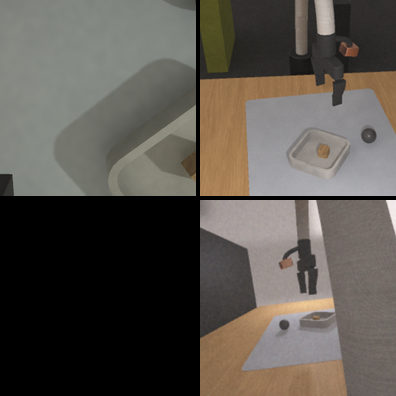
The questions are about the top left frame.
Kindly provide the distance between the tray at (167, 155) and pixel (194, 23).

10.7 cm.

Looking at this photo, what's the depth of pixel (140, 12)?

21.2 cm.

quick q: the tray at (167, 155) under 60 cm from the cam? Return a boolean.

True

From the camera's point of view, is pixel (49, 179) more than 10 cm away? Return a boolean.

True

Please determine how far apart pixel (49, 179) and pixel (33, 35) are.

12.2 cm.

Let me know whether pixel (49, 128) is farther from the camera than 40 cm. Return a boolean.

False

In this photo, does pixel (33, 35) lie less than 50 cm from the point the shot was taken from? Return a boolean.

True

